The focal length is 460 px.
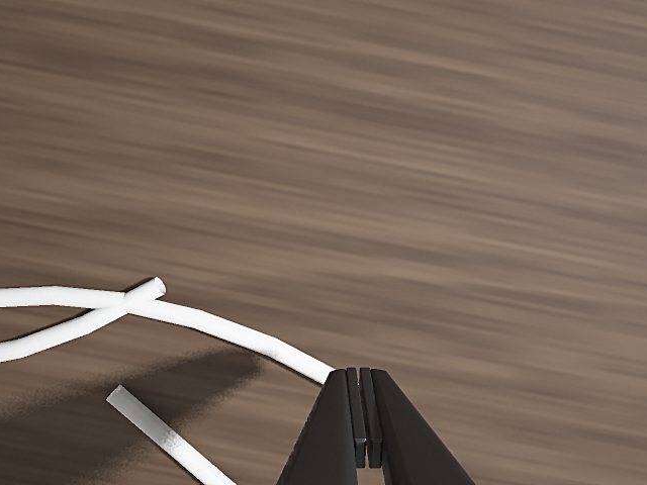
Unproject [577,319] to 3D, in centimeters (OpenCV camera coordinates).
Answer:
(7.9, 2.4, 14.3)

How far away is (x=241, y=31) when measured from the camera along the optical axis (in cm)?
13.5

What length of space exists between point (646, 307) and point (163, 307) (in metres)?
0.148

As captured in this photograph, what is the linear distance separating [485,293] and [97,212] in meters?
0.122

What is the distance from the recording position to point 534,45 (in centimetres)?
13.7

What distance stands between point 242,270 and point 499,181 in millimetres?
83

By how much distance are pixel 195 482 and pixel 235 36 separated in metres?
0.139

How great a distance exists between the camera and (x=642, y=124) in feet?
0.457

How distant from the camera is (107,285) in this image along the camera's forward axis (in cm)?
14.0

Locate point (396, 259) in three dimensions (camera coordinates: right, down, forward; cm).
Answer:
(2.2, 0.5, 14.1)

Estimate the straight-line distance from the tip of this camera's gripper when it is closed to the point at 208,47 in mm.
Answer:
104

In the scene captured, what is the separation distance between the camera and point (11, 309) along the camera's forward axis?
0.140 metres

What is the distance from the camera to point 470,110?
0.453 feet

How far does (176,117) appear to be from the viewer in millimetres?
137

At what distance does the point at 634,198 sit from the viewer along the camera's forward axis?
0.462ft

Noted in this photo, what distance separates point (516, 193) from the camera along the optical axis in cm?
14.0

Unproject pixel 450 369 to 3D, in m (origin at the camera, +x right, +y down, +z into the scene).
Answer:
(0.040, 0.040, 0.144)

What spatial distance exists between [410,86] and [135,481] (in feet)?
0.494

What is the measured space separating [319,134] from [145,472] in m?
0.120
